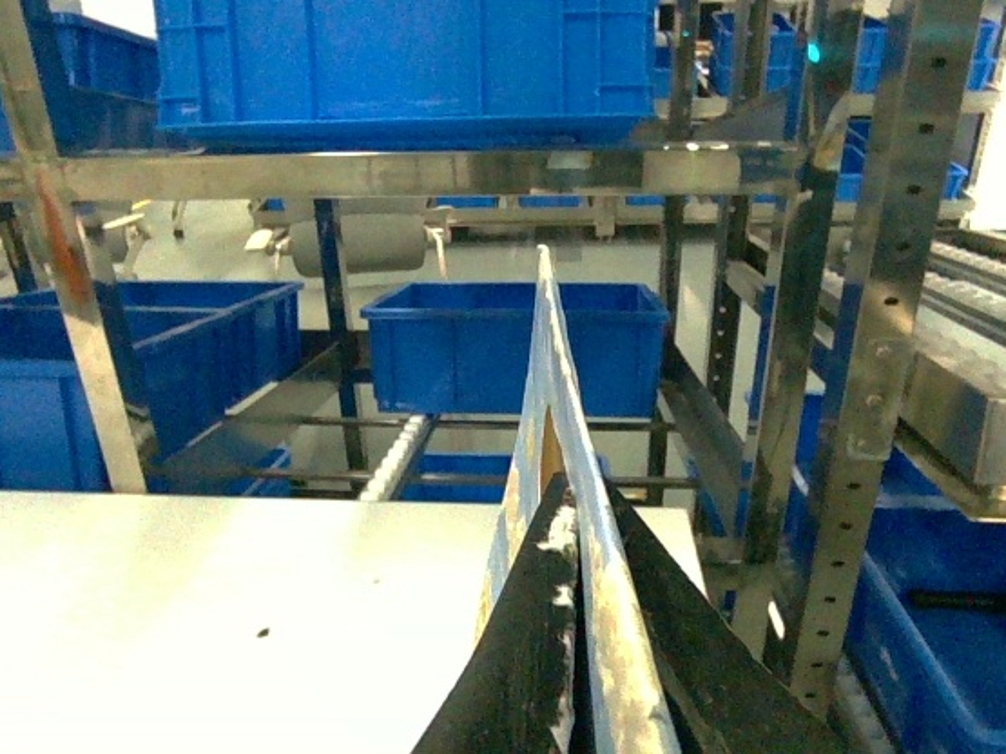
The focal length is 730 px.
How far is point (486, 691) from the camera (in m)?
0.06
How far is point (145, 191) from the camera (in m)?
0.61
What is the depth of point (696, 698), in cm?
6.2
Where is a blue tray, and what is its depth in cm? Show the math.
Position in the image: (272, 2)
Endpoints: (159, 38), (653, 17)
Span in the image = sqrt((653 - 159)^2 + (38 - 17)^2) = 494 px
Actual span ≈ 39.4 cm
Distance = focal length * actual span / span in the image = 730 * 39.4 / 494 = 58.2 cm
